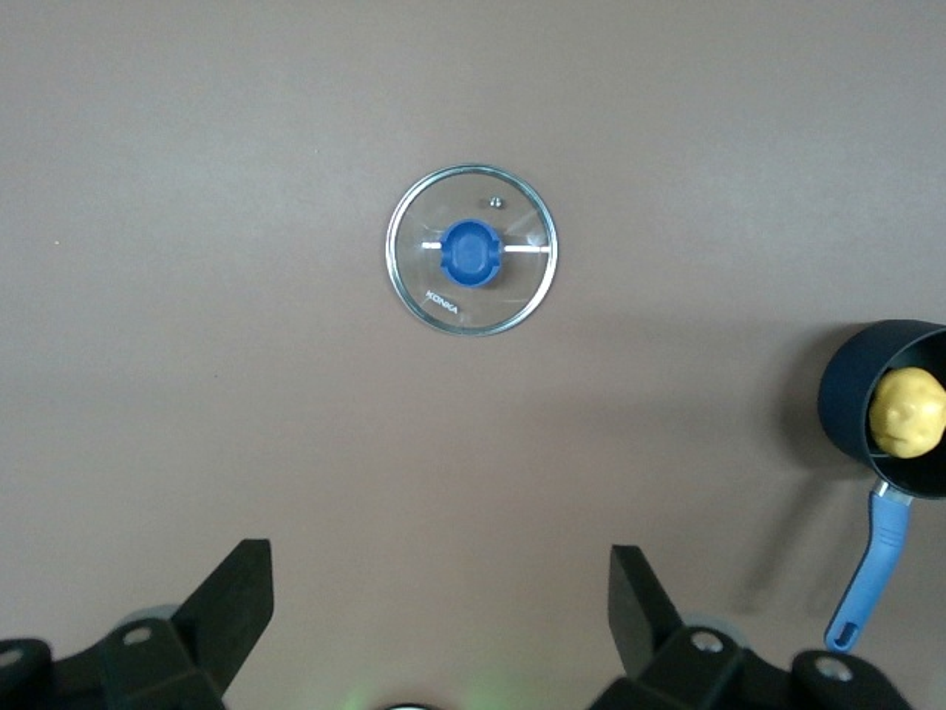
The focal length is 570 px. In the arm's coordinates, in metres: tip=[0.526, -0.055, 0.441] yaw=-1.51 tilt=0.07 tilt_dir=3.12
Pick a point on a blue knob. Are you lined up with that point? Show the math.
Blue knob: at (470, 244)
Spot straight below the gripper: (470, 354)
Gap right in the picture ≈ 0.004 m
Gap up in the picture ≈ 0.111 m
Picture right, in the arm's axes = (cos(yaw), sin(yaw)) = (cos(-1.51), sin(-1.51)) = (0.061, -0.998)
Picture up, in the arm's axes = (-sin(yaw), cos(yaw)) = (0.998, 0.061)
Move = gap right × picture right + gap up × picture up = 0.004 × (0.061, -0.998) + 0.111 × (0.998, 0.061) = (0.111, 0.003) m
Goal = tip + move = (0.526, -0.055) + (0.111, 0.003) = (0.637, -0.052) m
Distance to move = √(0.111² + 0.003²) = 0.111 m
Lined up (within 0.02 m)? 0.111 ≥ 0.02, so no
